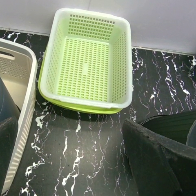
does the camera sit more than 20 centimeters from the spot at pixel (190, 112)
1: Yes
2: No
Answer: 1
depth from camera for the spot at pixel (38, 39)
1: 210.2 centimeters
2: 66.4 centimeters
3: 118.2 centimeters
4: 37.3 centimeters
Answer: 2
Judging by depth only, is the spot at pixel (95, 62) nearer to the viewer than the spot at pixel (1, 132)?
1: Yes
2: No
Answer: 2
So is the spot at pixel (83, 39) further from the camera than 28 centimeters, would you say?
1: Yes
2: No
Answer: 1
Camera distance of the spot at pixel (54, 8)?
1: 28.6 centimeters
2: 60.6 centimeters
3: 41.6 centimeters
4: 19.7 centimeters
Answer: 2
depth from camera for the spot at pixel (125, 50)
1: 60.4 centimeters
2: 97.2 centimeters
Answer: 1
